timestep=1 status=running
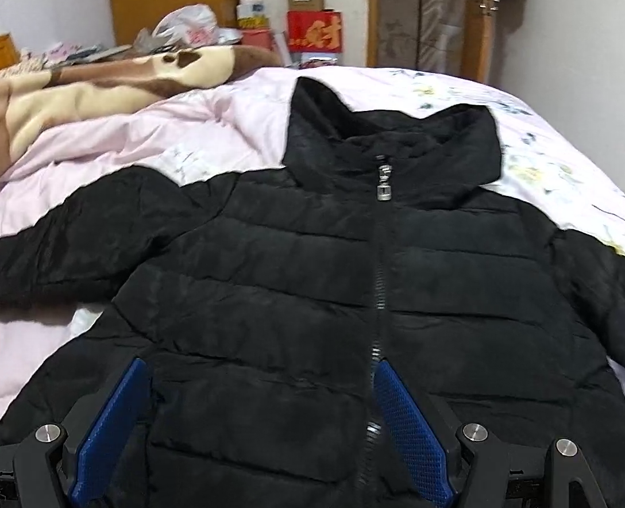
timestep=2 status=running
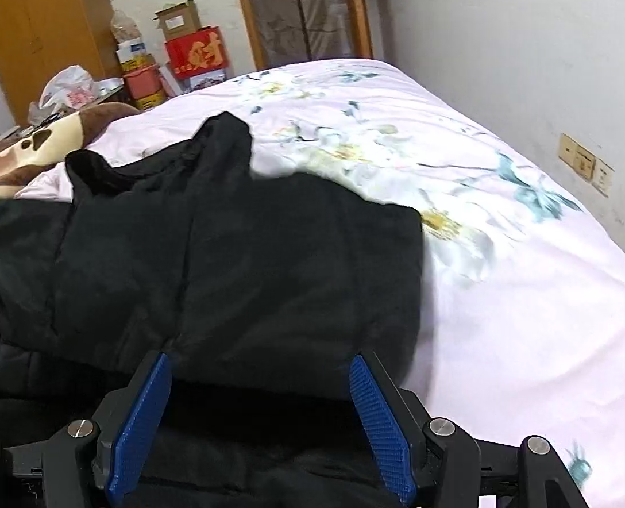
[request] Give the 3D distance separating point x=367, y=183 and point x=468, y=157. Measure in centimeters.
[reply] around 13.3 cm
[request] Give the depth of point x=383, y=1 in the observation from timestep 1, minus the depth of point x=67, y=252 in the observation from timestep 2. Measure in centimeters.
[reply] 203.2 cm
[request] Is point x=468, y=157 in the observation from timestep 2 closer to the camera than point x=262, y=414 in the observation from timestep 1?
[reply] no
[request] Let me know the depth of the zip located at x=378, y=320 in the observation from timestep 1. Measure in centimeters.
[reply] around 28.1 cm
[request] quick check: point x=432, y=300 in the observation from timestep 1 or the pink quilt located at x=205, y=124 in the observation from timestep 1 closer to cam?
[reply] point x=432, y=300 in the observation from timestep 1
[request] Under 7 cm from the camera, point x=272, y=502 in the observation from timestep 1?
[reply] no
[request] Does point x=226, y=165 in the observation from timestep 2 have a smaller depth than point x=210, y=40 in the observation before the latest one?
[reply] yes
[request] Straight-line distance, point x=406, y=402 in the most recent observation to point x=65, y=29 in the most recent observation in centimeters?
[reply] around 252.4 cm
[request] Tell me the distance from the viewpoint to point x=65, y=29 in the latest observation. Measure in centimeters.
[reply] around 148.0 cm
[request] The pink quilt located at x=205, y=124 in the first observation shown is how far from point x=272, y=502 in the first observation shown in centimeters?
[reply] around 64.5 cm
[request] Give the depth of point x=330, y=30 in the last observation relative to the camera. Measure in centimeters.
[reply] around 249.7 cm
